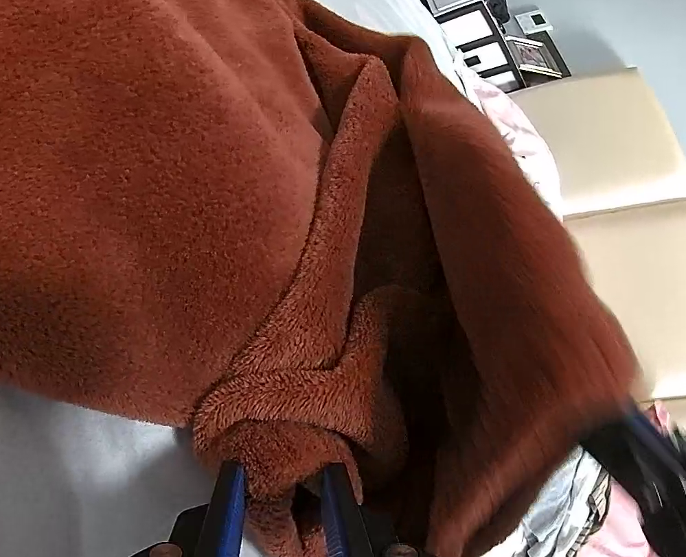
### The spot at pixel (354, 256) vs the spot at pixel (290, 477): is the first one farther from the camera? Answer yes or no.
yes

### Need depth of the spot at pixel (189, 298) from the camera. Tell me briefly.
Its depth is about 11.7 cm.

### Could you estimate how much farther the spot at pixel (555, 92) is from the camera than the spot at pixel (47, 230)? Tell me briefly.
Around 98.8 cm, I think.

